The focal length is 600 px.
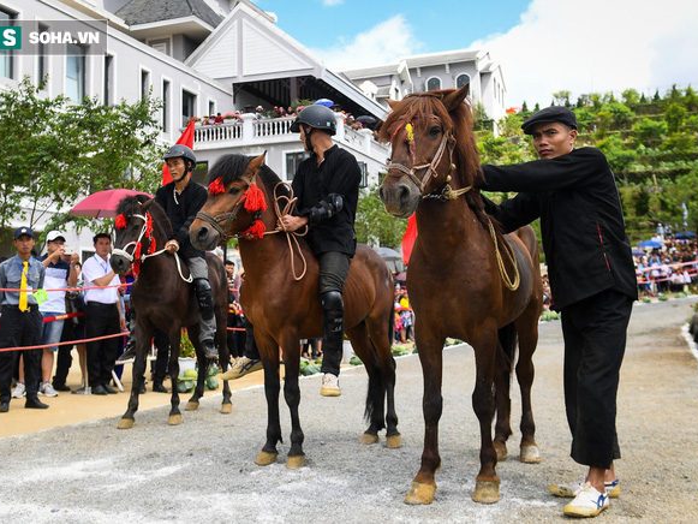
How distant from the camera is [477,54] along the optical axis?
69.0m

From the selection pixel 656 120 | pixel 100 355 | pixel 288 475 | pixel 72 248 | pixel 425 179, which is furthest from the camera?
pixel 656 120

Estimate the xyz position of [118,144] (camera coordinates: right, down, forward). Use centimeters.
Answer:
(-579, -294, 1511)

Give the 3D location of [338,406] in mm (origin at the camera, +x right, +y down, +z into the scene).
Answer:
(-137, 1849, 7636)

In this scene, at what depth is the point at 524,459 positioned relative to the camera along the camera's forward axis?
4.83 m

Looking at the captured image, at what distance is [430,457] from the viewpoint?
4.01 m

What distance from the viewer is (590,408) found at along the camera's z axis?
12.0ft

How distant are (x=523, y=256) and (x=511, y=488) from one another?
1.83 meters

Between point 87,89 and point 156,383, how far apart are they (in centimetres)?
1731

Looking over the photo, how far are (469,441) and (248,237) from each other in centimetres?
278

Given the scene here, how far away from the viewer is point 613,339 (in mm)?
3721

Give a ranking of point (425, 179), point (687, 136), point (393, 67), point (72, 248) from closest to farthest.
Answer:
point (425, 179), point (72, 248), point (393, 67), point (687, 136)

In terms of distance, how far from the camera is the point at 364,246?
620 cm

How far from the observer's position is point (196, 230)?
4620mm

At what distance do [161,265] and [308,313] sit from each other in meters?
2.83

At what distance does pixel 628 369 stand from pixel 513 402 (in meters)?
4.00

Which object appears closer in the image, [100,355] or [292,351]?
[292,351]

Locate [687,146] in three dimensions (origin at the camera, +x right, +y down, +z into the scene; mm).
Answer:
(34844, -11922, 60946)

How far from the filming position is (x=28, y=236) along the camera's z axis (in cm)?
812

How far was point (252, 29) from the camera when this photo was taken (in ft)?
103

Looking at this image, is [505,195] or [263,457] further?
[505,195]

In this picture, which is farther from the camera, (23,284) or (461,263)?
(23,284)

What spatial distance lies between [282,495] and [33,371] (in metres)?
5.51
